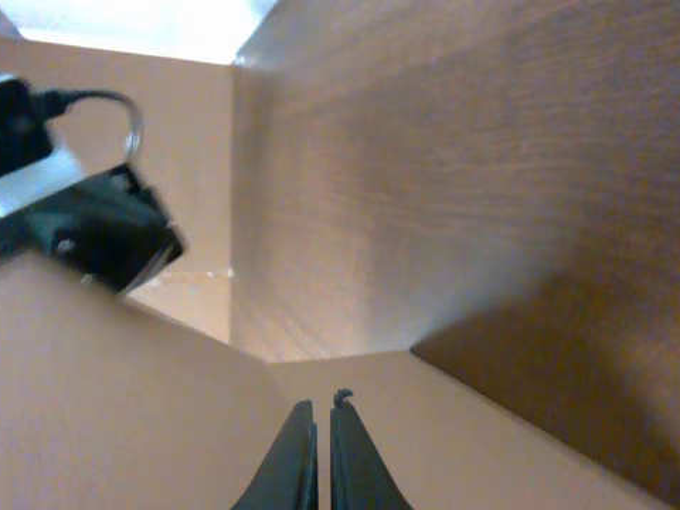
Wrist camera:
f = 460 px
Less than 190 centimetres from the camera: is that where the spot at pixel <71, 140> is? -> Yes
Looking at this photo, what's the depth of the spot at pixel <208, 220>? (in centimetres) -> 92.3 centimetres
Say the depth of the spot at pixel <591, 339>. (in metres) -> 0.178 metres
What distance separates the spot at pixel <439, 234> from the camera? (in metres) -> 0.269 metres
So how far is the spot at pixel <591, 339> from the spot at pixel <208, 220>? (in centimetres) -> 83.5 centimetres
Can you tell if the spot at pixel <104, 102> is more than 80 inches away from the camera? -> No
